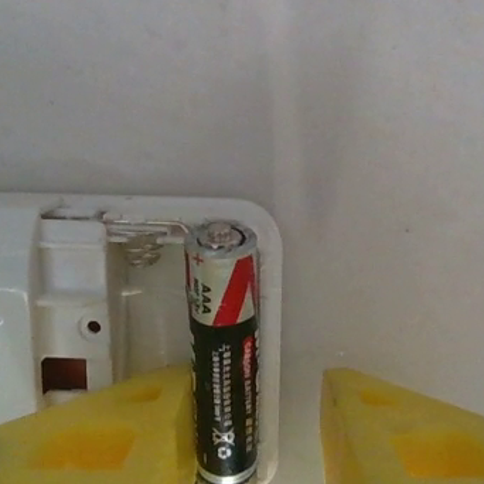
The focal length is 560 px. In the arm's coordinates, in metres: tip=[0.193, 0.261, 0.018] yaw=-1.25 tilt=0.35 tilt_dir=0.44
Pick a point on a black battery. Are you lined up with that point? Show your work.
Black battery: pixel (224, 351)
Going straight down, the gripper lands at: (261, 394)
Offset right in the image ~ -0.005 m
Offset up in the image ~ 0.011 m
Image right, in the arm's axes = (cos(yaw), sin(yaw)) = (cos(-1.25), sin(-1.25)) = (0.315, -0.949)
Image up, in the arm's axes = (-sin(yaw), cos(yaw)) = (0.949, 0.315)
Move = offset right * image right + offset up * image up = -0.005 * (0.315, -0.949) + 0.011 * (0.949, 0.315) = (0.009, 0.008) m
Goal = tip + move = (0.193, 0.261) + (0.009, 0.008) = (0.202, 0.269) m
Length of the move = sqrt(0.009**2 + 0.008**2) = 0.012 m
Lined up (within 0.02 m)? 0.012 < 0.02, so yes
